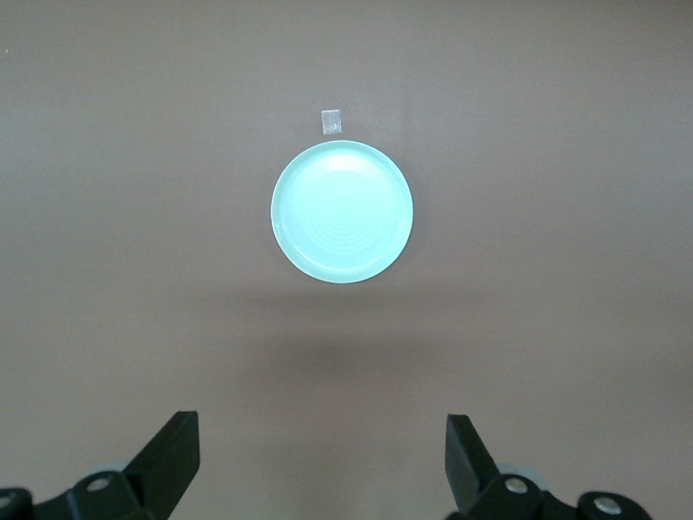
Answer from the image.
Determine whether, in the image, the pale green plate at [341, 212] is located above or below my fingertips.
above
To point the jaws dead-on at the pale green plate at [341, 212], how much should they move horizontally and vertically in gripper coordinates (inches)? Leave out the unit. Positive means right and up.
-0.1, 3.8
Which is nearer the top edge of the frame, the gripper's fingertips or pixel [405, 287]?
pixel [405, 287]
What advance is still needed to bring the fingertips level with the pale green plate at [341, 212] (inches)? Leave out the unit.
15.9
